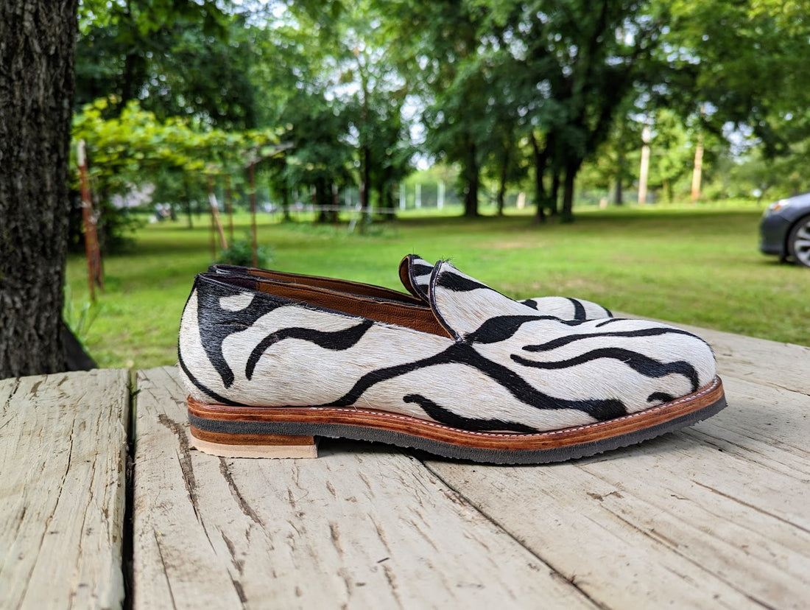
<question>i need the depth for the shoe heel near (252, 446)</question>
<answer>The distance from the camera to the shoe heel near (252, 446) is 18.3in.</answer>
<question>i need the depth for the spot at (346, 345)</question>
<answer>The distance from the camera to the spot at (346, 345) is 18.1in.</answer>
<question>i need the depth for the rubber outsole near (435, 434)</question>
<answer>The distance from the camera to the rubber outsole near (435, 434) is 17.8in.</answer>
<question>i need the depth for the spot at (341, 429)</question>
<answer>The distance from the camera to the spot at (341, 429) is 18.3in.</answer>
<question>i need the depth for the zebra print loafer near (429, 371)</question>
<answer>The distance from the camera to the zebra print loafer near (429, 371) is 17.9in.</answer>
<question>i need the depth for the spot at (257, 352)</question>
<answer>The distance from the camera to the spot at (257, 352) is 18.1in.</answer>
